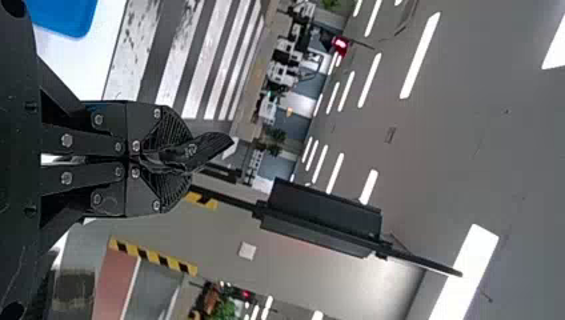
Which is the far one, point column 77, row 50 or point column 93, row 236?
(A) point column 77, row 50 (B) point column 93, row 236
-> B
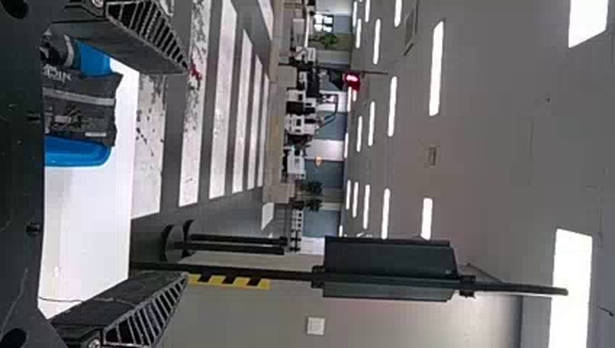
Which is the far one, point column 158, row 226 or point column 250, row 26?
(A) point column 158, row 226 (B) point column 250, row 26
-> B
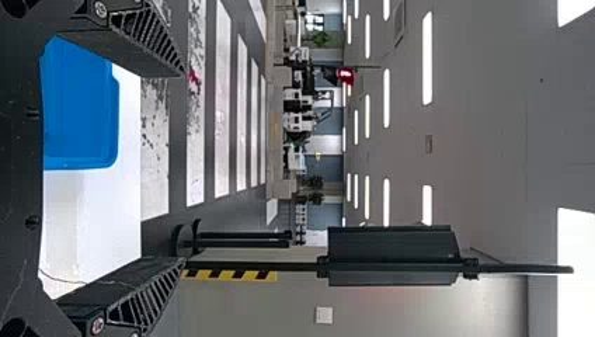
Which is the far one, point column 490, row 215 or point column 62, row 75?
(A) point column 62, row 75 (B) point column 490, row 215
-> B
